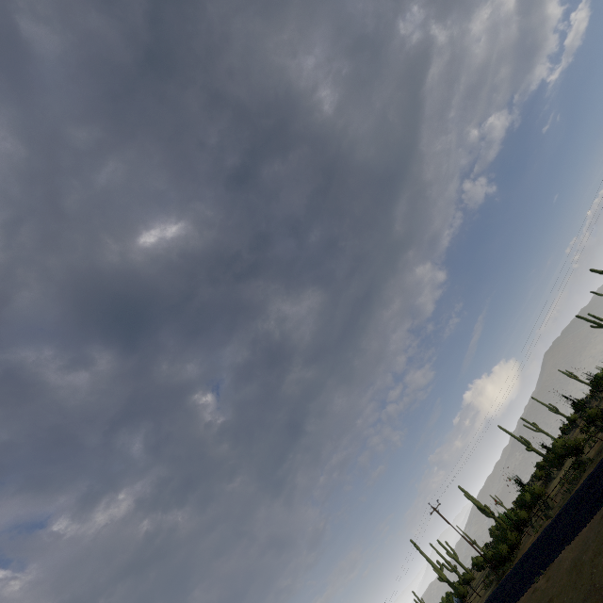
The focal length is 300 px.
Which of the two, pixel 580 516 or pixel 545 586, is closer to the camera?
pixel 545 586

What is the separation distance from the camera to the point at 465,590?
47.4 metres

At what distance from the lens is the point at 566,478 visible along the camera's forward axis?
1127 inches

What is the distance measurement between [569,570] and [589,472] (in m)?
12.0

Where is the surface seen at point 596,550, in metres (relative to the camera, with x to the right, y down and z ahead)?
(12.99, 10.96, 13.26)

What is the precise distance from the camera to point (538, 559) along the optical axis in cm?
2097

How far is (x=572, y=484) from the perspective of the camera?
2519cm

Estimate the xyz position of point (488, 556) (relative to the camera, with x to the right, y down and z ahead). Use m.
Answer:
(26.46, 36.06, 42.66)

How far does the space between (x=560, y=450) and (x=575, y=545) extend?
2920cm

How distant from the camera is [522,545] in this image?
30781mm

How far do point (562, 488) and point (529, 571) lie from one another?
38.4 ft

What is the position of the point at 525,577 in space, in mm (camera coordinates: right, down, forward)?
(15760, 19410, 21234)

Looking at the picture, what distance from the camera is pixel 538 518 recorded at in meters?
30.7

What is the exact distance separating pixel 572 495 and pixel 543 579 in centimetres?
936

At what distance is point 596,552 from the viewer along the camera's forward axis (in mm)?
13125

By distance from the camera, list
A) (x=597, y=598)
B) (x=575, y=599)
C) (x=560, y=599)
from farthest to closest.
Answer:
(x=560, y=599), (x=575, y=599), (x=597, y=598)

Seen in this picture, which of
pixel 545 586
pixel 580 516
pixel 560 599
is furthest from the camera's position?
pixel 580 516

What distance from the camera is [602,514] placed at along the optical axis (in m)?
15.1

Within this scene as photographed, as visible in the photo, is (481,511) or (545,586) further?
(481,511)

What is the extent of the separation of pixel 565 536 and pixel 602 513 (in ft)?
15.5

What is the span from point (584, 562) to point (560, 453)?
31.8m

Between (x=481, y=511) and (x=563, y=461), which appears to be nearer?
(x=563, y=461)

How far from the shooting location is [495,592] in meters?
28.6
